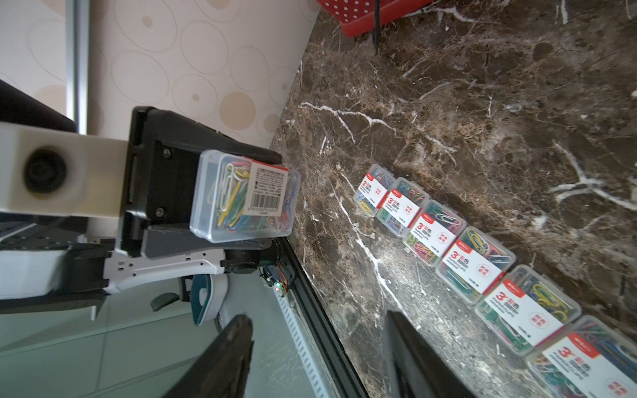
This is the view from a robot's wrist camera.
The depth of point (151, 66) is 50.1 centimetres.
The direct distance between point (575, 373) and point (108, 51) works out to 81.3 centimetres.
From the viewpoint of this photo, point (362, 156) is 40.9 centimetres away.
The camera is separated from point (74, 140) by 11.4 centimetres.
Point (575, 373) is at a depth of 18.7 centimetres.
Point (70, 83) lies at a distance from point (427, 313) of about 74.2 centimetres.
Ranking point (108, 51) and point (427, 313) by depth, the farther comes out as point (108, 51).
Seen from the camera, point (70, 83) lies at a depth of 43.6 centimetres.
